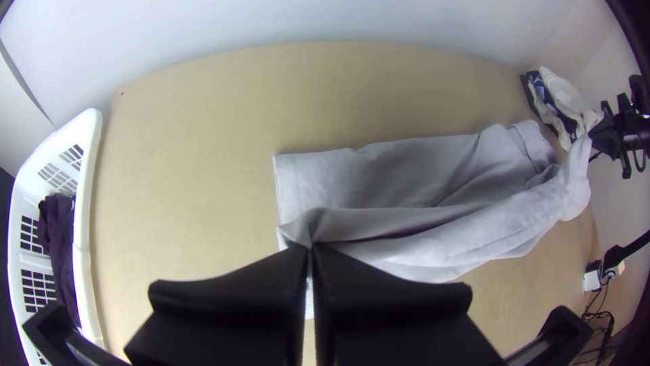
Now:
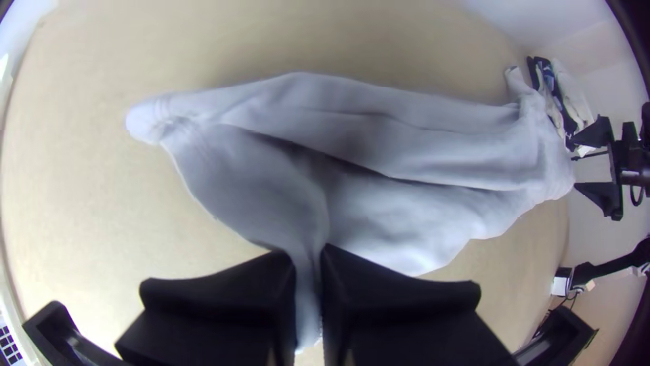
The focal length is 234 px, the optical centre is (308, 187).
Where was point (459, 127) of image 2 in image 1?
[436, 155]
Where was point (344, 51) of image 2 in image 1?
[350, 120]
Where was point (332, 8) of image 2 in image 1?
[340, 91]
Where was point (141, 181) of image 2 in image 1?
[235, 202]
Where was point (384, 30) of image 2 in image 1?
[377, 98]
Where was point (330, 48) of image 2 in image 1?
[341, 120]
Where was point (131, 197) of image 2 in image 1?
[228, 211]
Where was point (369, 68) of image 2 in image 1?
[367, 128]
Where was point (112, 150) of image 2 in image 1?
[213, 185]
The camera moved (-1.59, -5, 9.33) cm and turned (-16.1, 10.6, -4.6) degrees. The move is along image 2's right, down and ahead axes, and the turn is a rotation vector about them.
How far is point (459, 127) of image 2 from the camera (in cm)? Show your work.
Match in image 1: (436, 155)
Lens distortion: too large to triangulate
Depth ≈ 16.9 cm
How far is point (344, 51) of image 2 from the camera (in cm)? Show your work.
Match in image 1: (350, 120)
Lens distortion: too large to triangulate
Depth ≈ 15.8 cm
